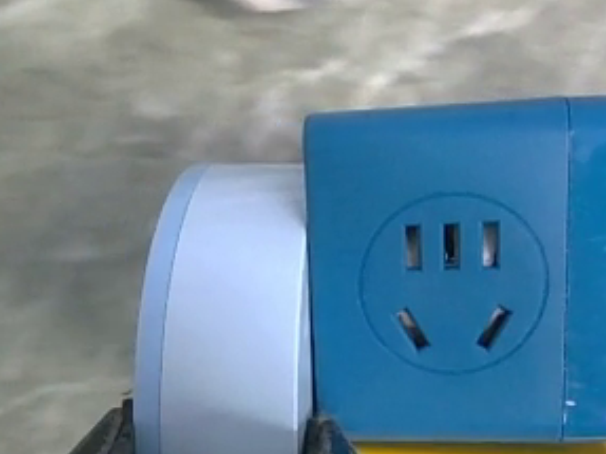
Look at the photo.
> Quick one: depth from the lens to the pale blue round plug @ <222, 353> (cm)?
13 centimetres
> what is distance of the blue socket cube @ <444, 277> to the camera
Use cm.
14 centimetres
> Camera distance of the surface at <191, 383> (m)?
0.13 metres
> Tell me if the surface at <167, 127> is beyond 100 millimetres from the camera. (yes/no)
Yes
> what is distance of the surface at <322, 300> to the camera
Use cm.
14 centimetres
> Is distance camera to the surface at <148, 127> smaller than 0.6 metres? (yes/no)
Yes
